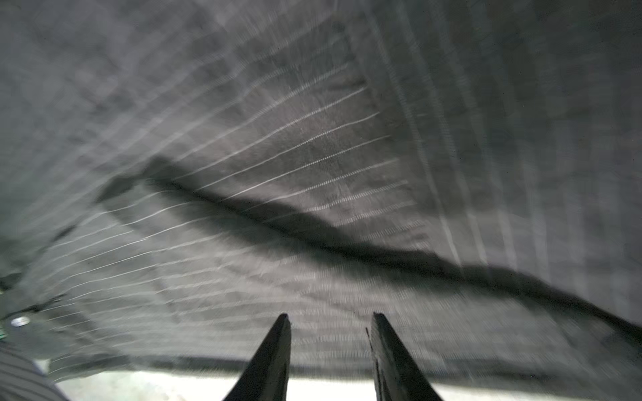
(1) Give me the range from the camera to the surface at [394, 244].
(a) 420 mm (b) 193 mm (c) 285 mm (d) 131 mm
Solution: (d)
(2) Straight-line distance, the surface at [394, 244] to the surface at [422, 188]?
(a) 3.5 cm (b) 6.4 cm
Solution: (a)
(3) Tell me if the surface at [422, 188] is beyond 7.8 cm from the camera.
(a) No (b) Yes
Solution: (b)
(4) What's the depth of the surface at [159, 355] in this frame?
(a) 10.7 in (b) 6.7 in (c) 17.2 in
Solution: (a)
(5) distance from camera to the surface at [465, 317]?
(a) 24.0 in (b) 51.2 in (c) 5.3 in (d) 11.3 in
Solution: (c)
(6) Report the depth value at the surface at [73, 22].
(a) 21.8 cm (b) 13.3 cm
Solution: (b)
